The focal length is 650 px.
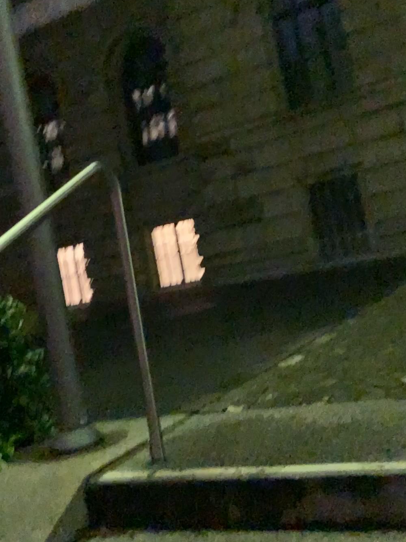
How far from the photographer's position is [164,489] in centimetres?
195

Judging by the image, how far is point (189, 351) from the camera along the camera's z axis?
421 cm

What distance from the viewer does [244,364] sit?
3479 mm

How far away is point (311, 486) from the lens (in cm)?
177

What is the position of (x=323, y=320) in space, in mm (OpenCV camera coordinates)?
(835, 347, 4523)

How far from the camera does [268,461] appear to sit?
73.5 inches

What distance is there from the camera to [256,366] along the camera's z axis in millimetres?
3331

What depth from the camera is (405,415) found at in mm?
2015

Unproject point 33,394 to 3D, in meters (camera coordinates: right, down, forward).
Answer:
(-0.72, 0.52, 2.77)

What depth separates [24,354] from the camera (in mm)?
2783

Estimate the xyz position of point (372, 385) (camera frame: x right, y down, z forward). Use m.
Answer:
(0.64, 0.43, 2.48)

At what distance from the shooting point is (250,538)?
1.72 meters

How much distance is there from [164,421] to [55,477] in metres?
0.46
